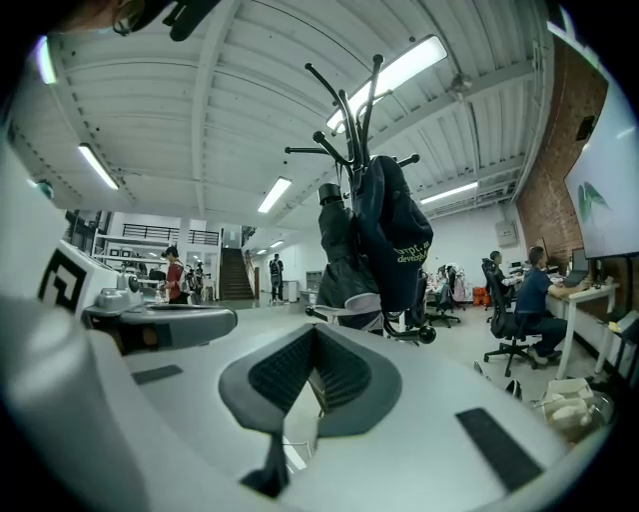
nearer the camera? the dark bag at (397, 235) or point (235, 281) the dark bag at (397, 235)
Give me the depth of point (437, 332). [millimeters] 1993 millimeters
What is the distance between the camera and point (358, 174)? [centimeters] 28 centimeters
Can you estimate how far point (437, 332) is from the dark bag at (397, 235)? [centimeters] 296 centimeters
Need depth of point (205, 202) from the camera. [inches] 112 inches
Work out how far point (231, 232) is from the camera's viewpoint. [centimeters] 479 centimeters
